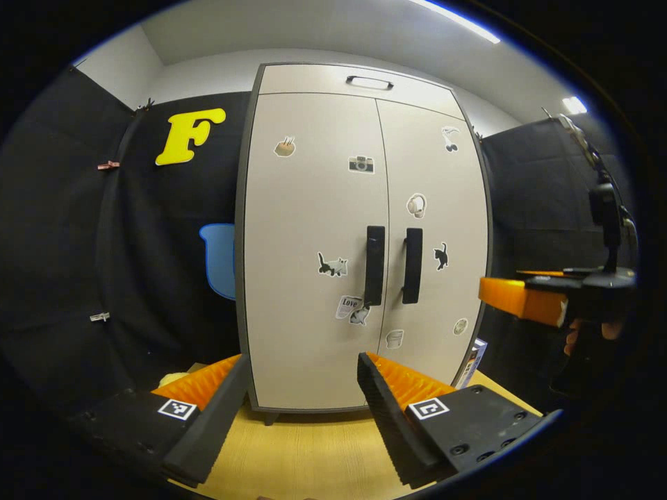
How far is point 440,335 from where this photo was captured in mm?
426

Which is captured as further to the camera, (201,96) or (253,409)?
(201,96)

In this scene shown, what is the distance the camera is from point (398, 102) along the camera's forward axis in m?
0.399

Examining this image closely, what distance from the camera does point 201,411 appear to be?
5.9 centimetres

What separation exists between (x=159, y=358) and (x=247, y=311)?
32.19 inches

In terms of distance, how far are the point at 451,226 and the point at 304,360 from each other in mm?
429

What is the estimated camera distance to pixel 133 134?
55.9 centimetres

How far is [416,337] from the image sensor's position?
41.8cm

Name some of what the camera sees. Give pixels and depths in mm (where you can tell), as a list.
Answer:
- pale double-door shoe cabinet [310,228]: 378 mm
- handle [368,82]

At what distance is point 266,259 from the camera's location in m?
0.369

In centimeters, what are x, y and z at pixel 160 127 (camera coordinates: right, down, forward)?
(-71.8, -62.6, 60.2)

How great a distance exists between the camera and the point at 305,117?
36.9 centimetres

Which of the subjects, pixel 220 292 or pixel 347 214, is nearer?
pixel 347 214

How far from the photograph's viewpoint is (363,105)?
1.262ft

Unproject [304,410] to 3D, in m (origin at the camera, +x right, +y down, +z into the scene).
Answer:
(-0.052, 0.449, 0.409)

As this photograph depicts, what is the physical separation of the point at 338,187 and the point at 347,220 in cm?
6.9

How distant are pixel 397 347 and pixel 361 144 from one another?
0.467 meters
